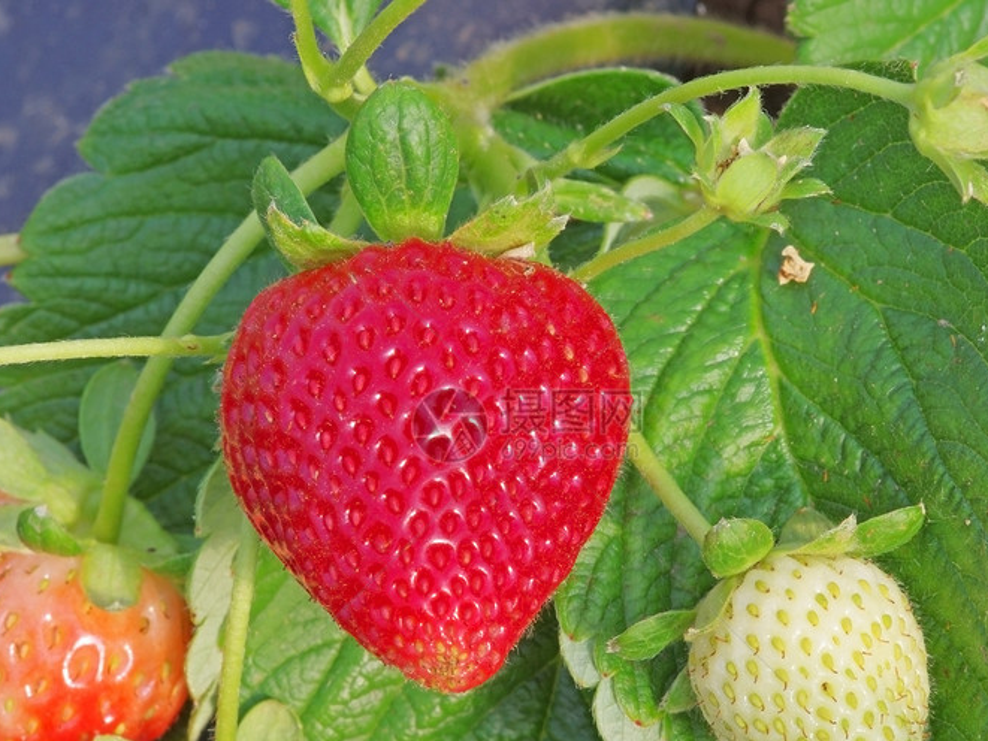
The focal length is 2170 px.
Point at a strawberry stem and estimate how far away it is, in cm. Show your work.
Location: (184, 326)
Edge pixels: (91, 532), (343, 135)
Apparent size = sqrt((343 - 91)^2 + (532 - 135)^2) = 470 px
True size ≈ 4.3 cm
Distance from the camera = focal length * true size / apparent size = 2170 * 4.3 / 470 = 19.9 cm
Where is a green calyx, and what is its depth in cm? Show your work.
Location: (754, 550)
Edge pixels: (607, 646), (918, 505)
Apparent size = sqrt((918 - 607)^2 + (646 - 505)^2) = 341 px
True size ≈ 3.0 cm
Distance from the camera = focal length * true size / apparent size = 2170 * 3.0 / 341 = 19.1 cm
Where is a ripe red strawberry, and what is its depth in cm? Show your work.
Location: (428, 442)
Edge pixels: (392, 245), (468, 684)
Apparent size = sqrt((468 - 392)^2 + (684 - 245)^2) = 446 px
True size ≈ 3.6 cm
Distance from the camera = focal length * true size / apparent size = 2170 * 3.6 / 446 = 17.5 cm
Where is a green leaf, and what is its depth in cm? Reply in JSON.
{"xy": [855, 423], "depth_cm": 20.2}
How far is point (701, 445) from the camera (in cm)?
20.5
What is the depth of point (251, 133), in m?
0.244
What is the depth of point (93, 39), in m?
0.282
